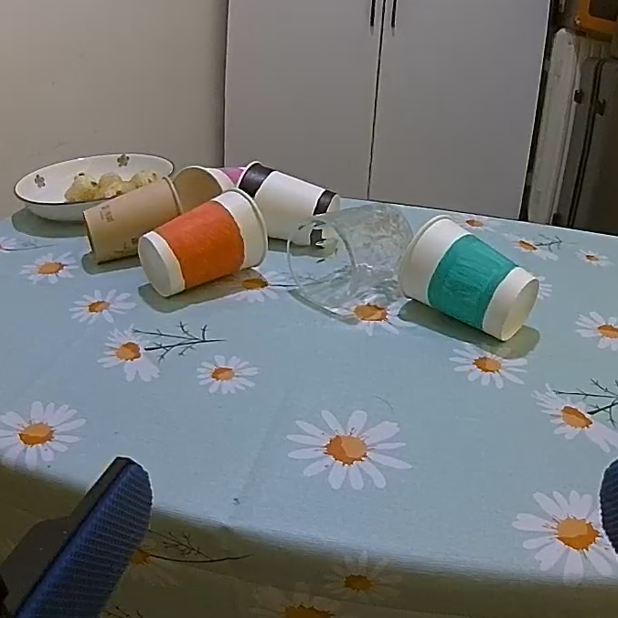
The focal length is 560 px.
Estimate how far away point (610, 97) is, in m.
1.134
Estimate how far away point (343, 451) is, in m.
0.305
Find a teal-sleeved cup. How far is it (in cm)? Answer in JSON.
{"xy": [452, 270], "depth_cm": 40.9}
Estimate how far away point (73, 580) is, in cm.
7.4
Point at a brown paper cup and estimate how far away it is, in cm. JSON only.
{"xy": [116, 225], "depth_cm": 46.3}
